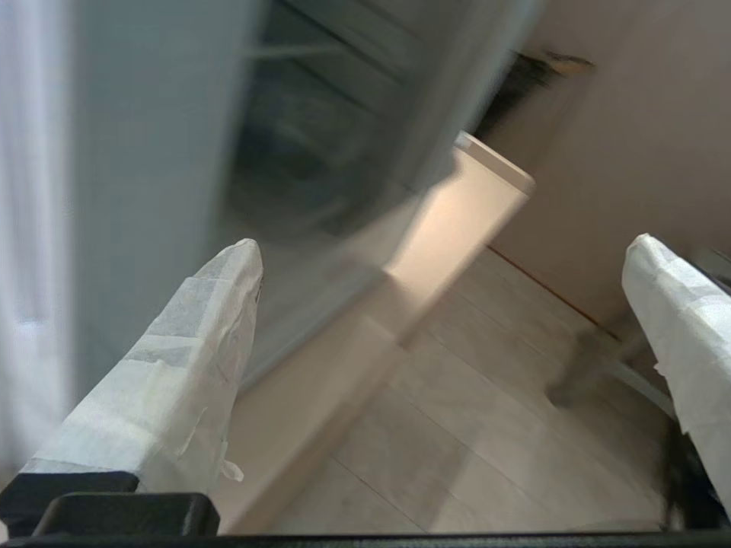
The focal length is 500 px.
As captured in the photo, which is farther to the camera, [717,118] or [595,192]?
[595,192]

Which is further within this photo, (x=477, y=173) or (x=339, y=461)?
(x=339, y=461)

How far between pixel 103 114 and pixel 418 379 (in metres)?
1.61

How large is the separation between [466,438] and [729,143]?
1366 mm

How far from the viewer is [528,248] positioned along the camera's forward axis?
2.19 meters

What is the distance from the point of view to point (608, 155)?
6.032 feet

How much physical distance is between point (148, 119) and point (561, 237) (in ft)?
7.04

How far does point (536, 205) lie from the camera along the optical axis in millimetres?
2069

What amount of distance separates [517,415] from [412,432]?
0.46 meters

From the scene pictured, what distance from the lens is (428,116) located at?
0.43m

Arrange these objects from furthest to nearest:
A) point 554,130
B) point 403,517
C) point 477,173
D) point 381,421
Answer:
point 554,130, point 381,421, point 403,517, point 477,173

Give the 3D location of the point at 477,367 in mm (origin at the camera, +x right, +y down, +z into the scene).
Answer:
(423, 350, 1822)

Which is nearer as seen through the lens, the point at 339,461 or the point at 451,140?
the point at 451,140

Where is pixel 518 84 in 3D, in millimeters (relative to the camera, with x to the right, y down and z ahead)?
(583, -721, 1834)

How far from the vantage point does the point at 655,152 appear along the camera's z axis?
68.78 inches

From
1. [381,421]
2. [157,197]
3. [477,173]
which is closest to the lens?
[157,197]

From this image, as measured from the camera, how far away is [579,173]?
192.6cm

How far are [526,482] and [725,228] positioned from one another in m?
1.19

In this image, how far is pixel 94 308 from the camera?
18.4cm

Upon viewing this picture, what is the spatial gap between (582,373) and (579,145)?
2.940ft

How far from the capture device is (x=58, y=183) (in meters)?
0.15

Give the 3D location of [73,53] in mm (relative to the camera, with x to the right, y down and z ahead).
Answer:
(-71, -54, 126)

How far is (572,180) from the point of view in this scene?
1.95 meters
